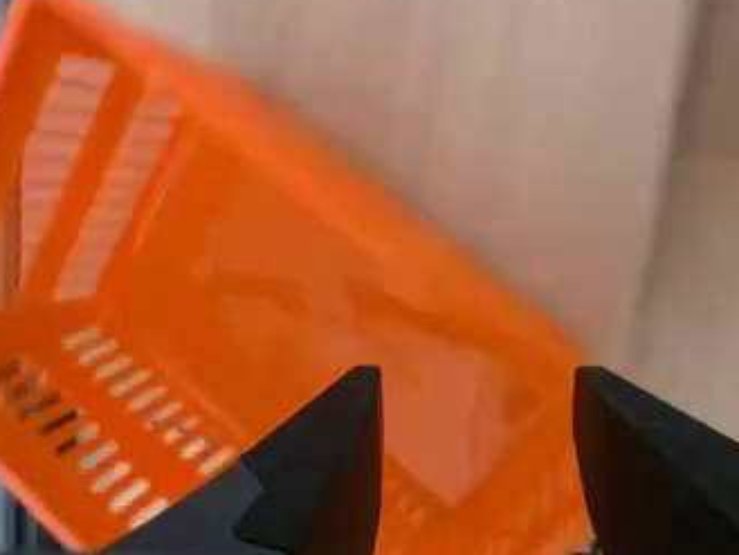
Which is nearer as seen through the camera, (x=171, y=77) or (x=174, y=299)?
(x=171, y=77)

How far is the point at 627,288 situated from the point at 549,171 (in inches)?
1.33

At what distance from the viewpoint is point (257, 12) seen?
20.3cm

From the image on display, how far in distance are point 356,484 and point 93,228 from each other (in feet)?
0.532

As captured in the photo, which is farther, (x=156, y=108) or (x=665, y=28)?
(x=156, y=108)

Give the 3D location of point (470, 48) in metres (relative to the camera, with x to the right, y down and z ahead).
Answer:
(0.025, -0.057, 0.178)

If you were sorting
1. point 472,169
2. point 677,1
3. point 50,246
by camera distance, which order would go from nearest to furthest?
point 677,1 → point 472,169 → point 50,246

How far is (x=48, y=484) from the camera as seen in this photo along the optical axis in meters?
0.192

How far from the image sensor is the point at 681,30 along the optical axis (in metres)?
0.156

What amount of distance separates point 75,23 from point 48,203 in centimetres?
5.2

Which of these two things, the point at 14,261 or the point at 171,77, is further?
the point at 14,261

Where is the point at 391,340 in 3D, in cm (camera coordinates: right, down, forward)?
(0.7, 1.7, 20.2)

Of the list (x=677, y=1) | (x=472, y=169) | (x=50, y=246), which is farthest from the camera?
(x=50, y=246)

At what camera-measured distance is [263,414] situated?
224 millimetres

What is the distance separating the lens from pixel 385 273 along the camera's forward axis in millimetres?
199

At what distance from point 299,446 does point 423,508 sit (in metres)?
0.137

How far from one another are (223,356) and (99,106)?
0.081 meters

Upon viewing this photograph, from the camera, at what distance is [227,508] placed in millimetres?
65

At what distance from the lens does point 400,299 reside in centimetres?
19.8

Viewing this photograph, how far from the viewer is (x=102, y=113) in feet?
0.623

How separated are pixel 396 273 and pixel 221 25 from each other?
86 mm

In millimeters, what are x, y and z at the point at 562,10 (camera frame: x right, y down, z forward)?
(45, -63, 167)

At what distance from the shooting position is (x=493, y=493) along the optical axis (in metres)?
0.191
